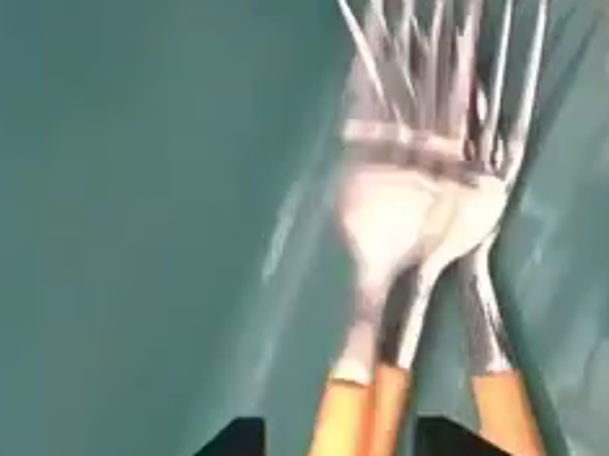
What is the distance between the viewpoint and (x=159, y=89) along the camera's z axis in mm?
176

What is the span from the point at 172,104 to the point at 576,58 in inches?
3.39

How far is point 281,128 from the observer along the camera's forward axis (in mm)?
209

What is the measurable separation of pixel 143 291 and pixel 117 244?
0.017 meters

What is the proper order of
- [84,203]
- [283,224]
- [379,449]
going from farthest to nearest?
1. [283,224]
2. [379,449]
3. [84,203]

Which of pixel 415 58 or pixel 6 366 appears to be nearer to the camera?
pixel 6 366

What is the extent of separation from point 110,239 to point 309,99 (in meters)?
0.062

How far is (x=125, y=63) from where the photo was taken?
0.546 ft

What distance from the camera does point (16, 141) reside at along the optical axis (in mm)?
155

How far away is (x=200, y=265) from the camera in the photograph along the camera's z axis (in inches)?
8.25

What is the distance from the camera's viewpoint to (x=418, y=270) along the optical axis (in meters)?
0.198

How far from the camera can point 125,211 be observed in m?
0.183

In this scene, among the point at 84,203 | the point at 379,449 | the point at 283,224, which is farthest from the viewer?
the point at 283,224

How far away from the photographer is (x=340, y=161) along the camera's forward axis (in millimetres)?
213

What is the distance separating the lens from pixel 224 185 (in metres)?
0.203

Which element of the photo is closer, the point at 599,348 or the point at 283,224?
the point at 599,348

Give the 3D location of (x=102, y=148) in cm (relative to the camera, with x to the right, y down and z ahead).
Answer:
(-4.2, -1.6, 17.2)

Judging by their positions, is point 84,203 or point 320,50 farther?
point 320,50

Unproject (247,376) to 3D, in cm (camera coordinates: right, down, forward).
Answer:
(-1.6, 4.2, 23.0)

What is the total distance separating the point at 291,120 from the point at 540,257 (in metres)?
0.068

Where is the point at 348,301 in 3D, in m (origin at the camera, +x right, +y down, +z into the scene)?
(0.011, 0.019, 0.214)

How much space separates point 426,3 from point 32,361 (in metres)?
0.120
